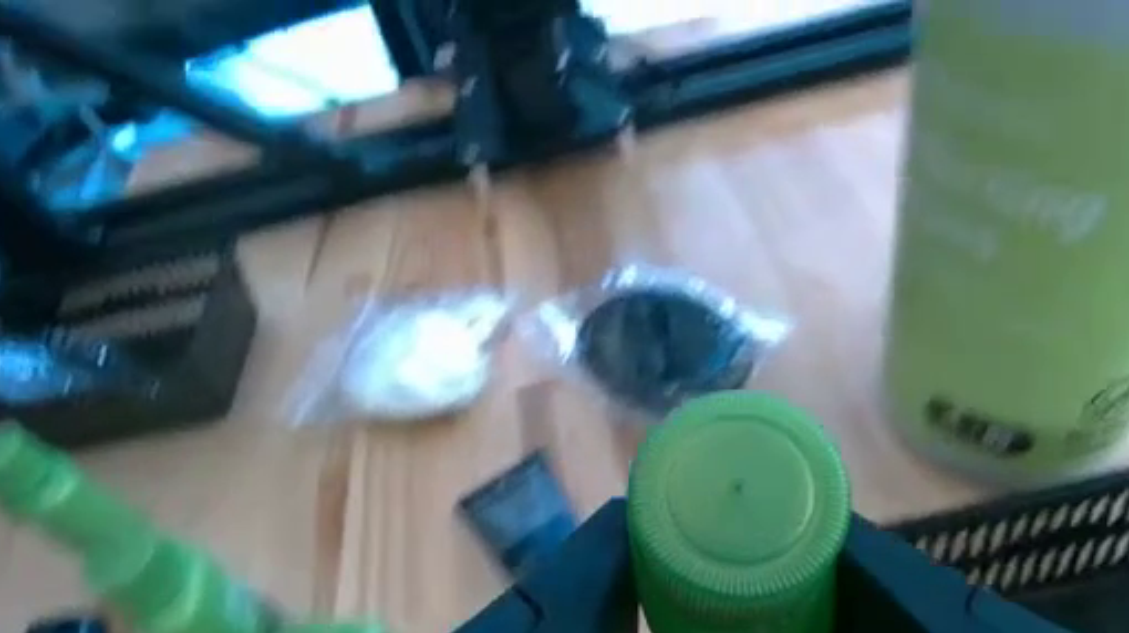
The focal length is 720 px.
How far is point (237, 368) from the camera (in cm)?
40.2
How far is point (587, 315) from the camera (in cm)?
38.9
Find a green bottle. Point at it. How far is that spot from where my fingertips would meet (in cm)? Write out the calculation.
Where the fingertips would meet: at (730, 521), depth ≈ 10.9 cm
Green bottle: at (738, 490), depth ≈ 7.8 cm
Forward = object depth − fingertip depth = 7.8 − 10.9 = -3.1 cm
Right of the fingertips ≈ -0.2 cm
Down from the fingertips ≈ -0.9 cm
Straight-line distance = √(forward² + right² + down²) = √((-3.1)² + (-0.2)² + (-0.9)²) = 3.2 cm
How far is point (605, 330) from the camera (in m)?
0.379
